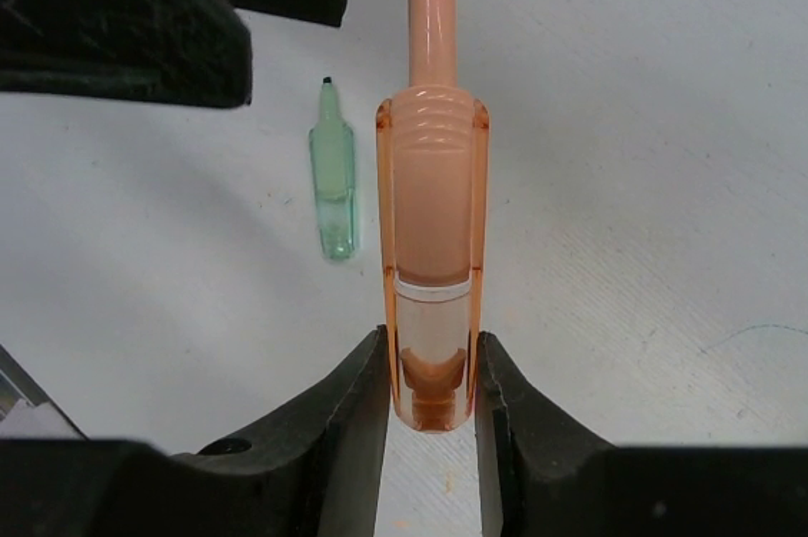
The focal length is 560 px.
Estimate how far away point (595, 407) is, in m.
0.323
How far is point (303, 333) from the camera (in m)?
0.349
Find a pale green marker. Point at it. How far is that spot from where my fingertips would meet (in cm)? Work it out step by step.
Where the fingertips would meet: at (434, 343), depth ≈ 14.9 cm
Pale green marker: at (332, 144), depth ≈ 34.2 cm
Ahead = object depth − fingertip depth = 34.2 − 14.9 = 19.3 cm
Right of the fingertips ≈ -7.1 cm
Down from the fingertips ≈ -10.0 cm
Total distance = √(ahead² + right² + down²) = √(19.3² + (-7.1)² + (-10.0)²) = 22.9 cm
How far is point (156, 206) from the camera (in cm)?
36.8
